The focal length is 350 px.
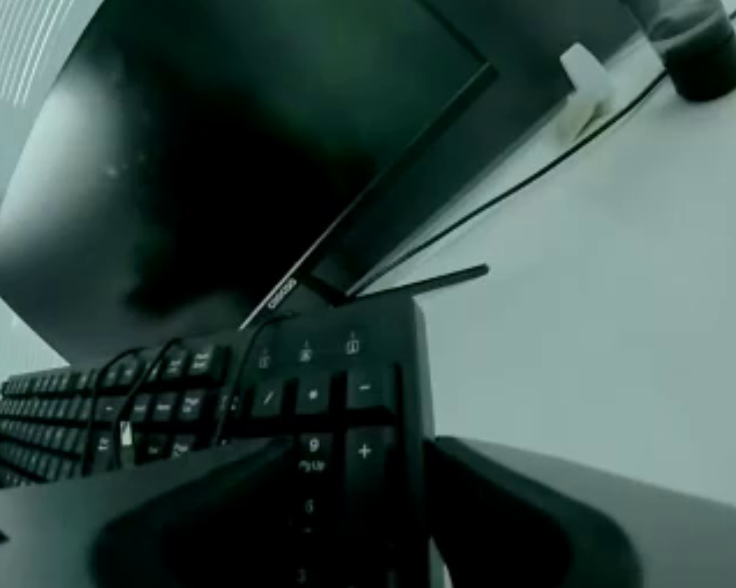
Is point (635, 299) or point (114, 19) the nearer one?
point (635, 299)

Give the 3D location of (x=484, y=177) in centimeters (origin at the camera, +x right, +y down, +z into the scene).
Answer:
(14.8, -14.5, 41.1)

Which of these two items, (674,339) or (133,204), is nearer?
(674,339)

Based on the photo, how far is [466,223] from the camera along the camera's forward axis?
38.0 centimetres

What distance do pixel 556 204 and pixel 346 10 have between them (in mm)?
256

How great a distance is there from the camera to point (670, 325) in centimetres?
14.9

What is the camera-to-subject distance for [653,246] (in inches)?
7.01

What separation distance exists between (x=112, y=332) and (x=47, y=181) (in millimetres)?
196

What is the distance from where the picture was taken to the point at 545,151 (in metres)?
0.34

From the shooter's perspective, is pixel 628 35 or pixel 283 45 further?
pixel 628 35

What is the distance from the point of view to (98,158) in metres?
0.30

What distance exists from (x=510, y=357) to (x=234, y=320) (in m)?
0.28

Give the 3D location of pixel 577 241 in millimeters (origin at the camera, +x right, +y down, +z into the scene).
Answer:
(154, -36, 234)

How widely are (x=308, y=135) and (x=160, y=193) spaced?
0.16m

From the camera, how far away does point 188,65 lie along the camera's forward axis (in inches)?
10.56

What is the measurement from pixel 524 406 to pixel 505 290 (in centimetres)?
10.1

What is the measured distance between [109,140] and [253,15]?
0.19 metres

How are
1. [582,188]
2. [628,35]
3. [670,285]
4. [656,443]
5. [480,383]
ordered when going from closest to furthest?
[656,443] < [670,285] < [480,383] < [582,188] < [628,35]

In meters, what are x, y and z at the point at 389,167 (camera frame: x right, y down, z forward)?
(0.021, -0.117, 0.310)

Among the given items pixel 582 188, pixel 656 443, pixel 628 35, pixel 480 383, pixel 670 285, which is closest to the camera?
pixel 656 443

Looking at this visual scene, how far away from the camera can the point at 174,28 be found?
0.25m

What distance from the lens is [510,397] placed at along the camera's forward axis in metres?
0.21

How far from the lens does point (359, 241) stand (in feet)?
1.54
